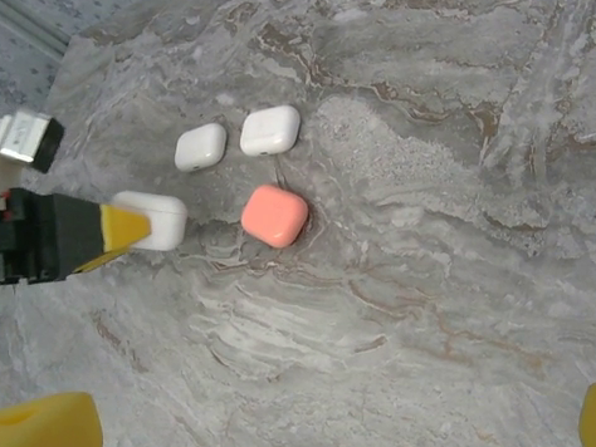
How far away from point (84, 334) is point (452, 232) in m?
0.391

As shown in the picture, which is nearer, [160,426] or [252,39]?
[160,426]

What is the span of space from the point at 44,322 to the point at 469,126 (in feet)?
1.641

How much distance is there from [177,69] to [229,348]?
375 mm

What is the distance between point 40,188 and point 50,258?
0.403 m

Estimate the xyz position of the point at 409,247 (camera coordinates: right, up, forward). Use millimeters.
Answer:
(76, -17, 333)

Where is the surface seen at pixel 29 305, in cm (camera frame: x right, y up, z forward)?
(-31.9, -9.8, 60.6)

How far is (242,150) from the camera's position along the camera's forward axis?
458 mm

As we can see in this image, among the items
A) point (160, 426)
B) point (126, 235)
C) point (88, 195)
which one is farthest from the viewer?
point (88, 195)

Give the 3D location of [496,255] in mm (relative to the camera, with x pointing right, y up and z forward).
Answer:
(122, -20, 295)

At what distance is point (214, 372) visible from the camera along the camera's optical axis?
0.394 meters

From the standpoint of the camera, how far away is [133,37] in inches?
28.63

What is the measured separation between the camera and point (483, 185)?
316mm

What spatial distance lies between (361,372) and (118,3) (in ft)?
2.455

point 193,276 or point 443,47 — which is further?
point 193,276

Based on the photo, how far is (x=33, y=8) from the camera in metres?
0.863

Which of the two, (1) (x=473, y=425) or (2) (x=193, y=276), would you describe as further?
(2) (x=193, y=276)

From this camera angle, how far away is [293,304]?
0.373 metres

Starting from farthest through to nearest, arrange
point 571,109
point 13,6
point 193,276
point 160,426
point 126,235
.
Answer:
point 13,6, point 193,276, point 160,426, point 126,235, point 571,109

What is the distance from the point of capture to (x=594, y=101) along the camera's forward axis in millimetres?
293

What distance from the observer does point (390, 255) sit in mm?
339

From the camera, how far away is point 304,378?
0.343 m

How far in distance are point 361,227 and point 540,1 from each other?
210mm
